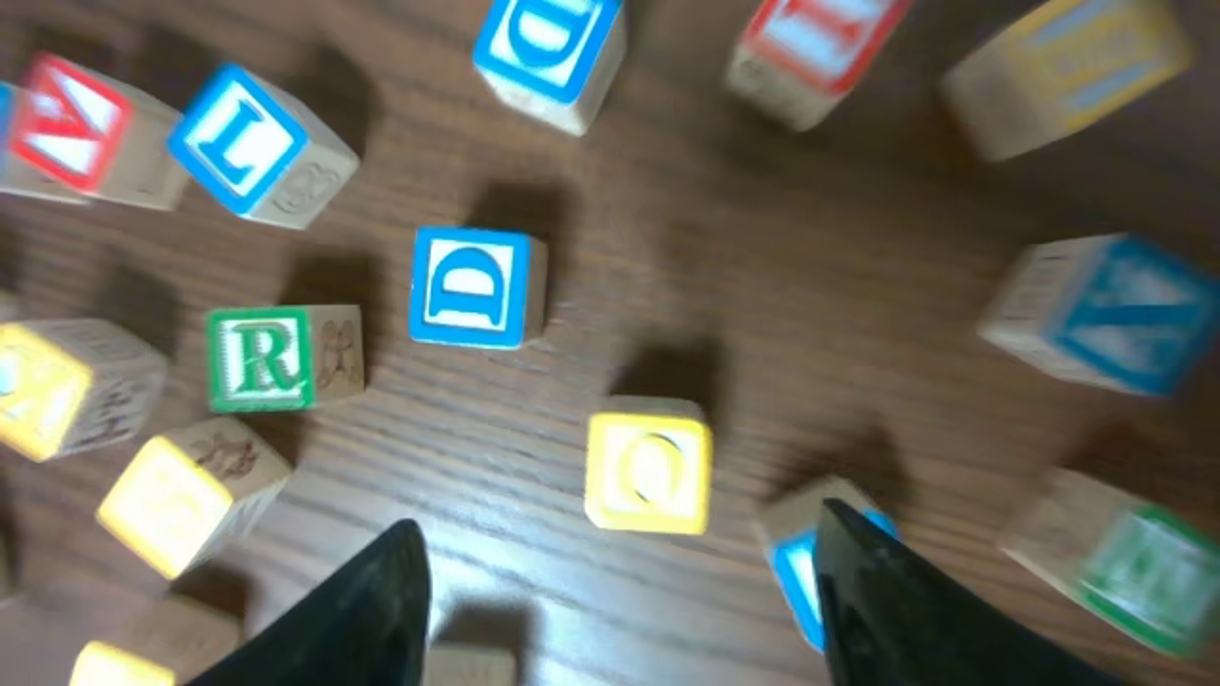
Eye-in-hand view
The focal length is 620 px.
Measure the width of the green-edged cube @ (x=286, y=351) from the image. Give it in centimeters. ~2.7 centimeters.
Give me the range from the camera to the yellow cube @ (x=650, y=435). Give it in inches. ~6.3 inches.
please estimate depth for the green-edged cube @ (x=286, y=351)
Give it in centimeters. ~16.7 centimeters.
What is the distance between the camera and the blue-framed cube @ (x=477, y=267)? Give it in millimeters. ~161 millimeters.
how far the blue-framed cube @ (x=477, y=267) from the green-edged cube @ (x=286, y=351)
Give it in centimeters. ~5.8 centimeters.
